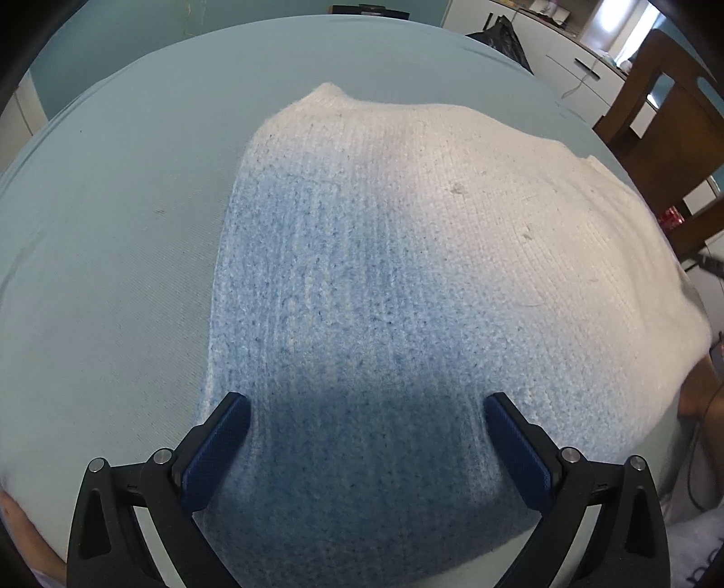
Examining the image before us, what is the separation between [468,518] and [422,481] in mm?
35

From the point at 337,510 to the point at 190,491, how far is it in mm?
68

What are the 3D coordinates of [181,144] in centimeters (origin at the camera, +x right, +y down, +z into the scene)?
(-18.2, -16.4, 19.1)

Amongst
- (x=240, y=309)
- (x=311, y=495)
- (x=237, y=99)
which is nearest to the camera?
(x=311, y=495)

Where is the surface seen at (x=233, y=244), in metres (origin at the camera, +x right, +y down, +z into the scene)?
(-0.078, -0.039, 0.146)

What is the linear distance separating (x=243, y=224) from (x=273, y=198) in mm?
25

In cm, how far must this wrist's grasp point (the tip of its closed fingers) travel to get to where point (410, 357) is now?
2.5

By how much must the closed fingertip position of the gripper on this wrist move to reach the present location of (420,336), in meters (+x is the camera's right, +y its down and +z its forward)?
(0.026, -0.022, 0.005)

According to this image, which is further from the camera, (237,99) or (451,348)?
(237,99)

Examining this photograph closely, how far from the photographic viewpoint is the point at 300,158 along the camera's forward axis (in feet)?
0.55

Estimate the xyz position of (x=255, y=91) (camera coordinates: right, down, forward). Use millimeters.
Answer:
(-133, -262, 234)

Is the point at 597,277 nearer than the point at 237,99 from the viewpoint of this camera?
Yes

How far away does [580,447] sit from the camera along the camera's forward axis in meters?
0.12

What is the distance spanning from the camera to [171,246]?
16.1cm

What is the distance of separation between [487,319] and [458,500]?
96 millimetres

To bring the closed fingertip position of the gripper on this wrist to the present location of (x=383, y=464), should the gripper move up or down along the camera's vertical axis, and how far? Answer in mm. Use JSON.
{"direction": "down", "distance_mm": 34}

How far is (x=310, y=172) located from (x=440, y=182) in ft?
0.29

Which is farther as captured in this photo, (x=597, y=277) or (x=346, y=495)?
(x=597, y=277)

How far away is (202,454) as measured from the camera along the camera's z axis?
0.07m

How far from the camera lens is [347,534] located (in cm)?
9.7

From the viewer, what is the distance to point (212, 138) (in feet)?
0.65

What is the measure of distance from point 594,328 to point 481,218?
0.11m

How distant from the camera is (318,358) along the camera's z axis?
127 millimetres

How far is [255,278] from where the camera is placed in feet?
0.45

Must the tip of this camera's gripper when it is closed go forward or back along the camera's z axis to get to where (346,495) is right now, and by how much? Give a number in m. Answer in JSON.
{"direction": "back", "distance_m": 0.025}

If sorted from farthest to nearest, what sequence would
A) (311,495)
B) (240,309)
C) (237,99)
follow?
1. (237,99)
2. (240,309)
3. (311,495)

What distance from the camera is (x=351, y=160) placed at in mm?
172
